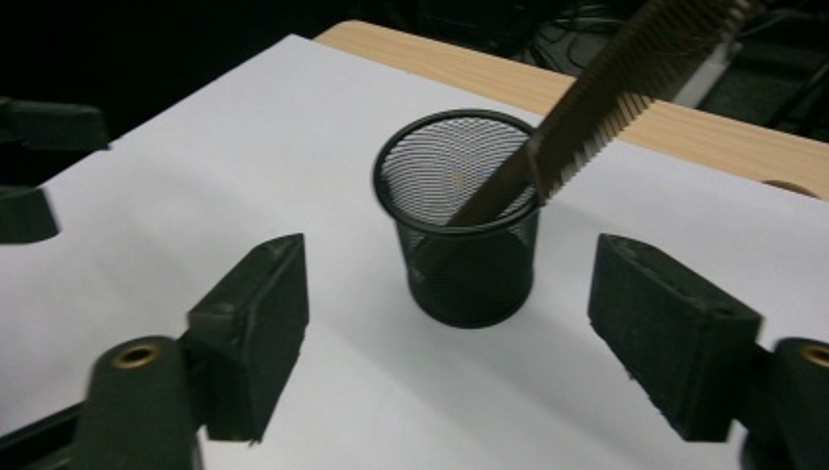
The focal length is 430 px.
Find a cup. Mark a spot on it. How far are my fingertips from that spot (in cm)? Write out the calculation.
Where the fingertips would meet: pixel (447, 259), depth ≈ 11.2 cm
Cup: pixel (470, 279), depth ≈ 22.0 cm
Ahead = object depth − fingertip depth = 22.0 − 11.2 = 10.8 cm
Right of the fingertips ≈ 2.0 cm
Down from the fingertips ≈ 1.7 cm
Straight-line distance = √(ahead² + right² + down²) = √(10.8² + 2.0² + 1.7²) = 11.1 cm
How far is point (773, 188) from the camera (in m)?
0.292
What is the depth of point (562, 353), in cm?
24.3
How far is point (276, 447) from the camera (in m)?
0.232
